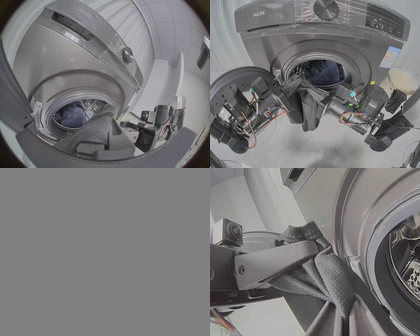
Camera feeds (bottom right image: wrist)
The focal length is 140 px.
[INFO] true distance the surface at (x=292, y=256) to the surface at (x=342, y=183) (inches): 5
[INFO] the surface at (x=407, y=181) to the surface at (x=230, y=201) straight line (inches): 170
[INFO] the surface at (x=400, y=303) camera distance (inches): 10
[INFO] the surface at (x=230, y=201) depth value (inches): 134
